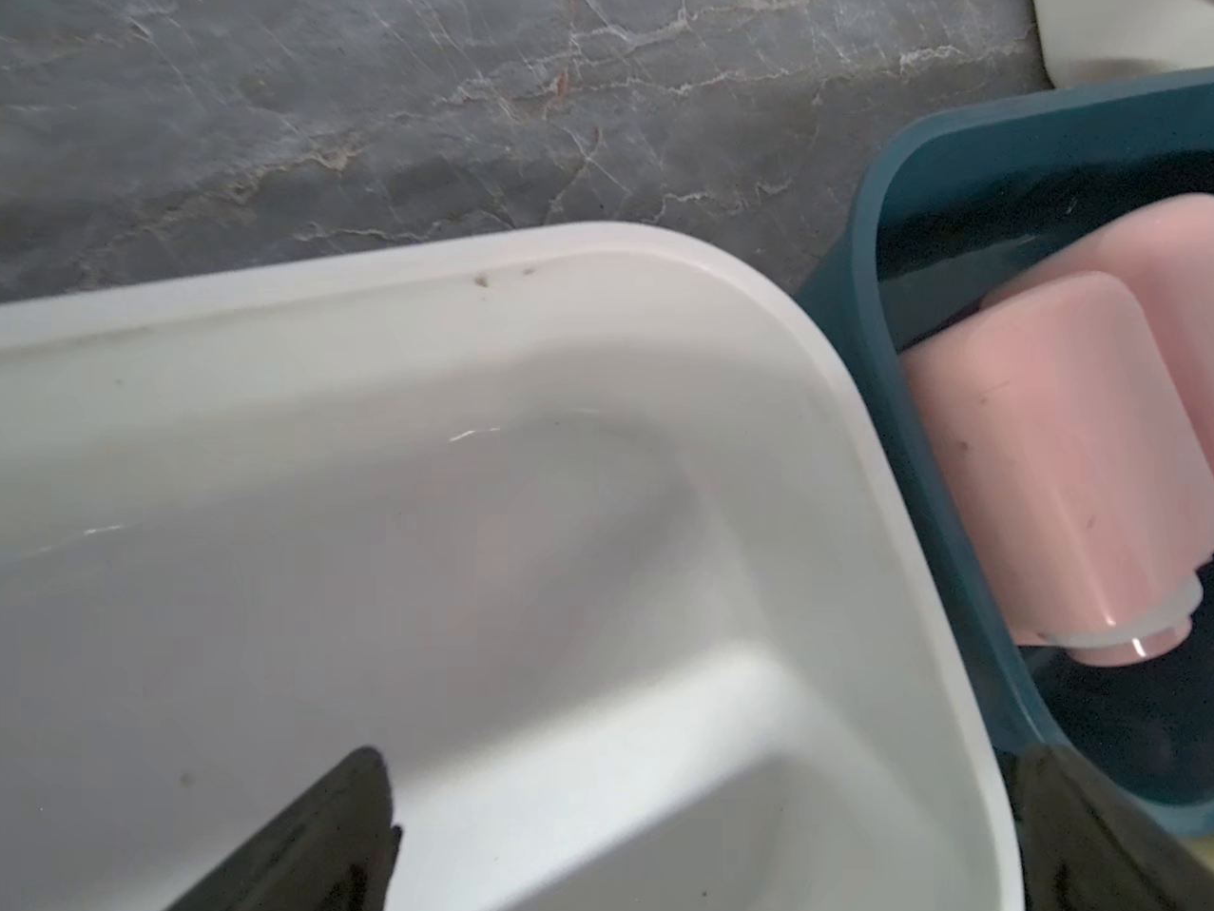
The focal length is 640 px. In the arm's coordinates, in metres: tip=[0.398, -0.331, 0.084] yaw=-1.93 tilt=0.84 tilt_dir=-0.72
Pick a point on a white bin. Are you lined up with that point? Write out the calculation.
White bin: pixel (472, 503)
Where the gripper would land if it went straight down: (597, 734)
Offset right in the picture ≈ -0.034 m
Offset up in the picture ≈ 0.050 m
Picture right, in the arm's axes = (cos(yaw), sin(yaw)) = (cos(-1.93), sin(-1.93)) = (-0.352, -0.936)
Picture up, in the arm's axes = (-sin(yaw), cos(yaw)) = (0.936, -0.352)
Move = offset right * picture right + offset up * picture up = -0.034 * (-0.352, -0.936) + 0.050 * (0.936, -0.352) = (0.059, 0.014) m
Target = tip + move = (0.398, -0.331) + (0.059, 0.014) = (0.457, -0.317) m
Distance to move = sqrt(0.059^2 + 0.014^2) = 0.061 m
Lined up (within 0.02 m)? 0.061 >= 0.02, so no
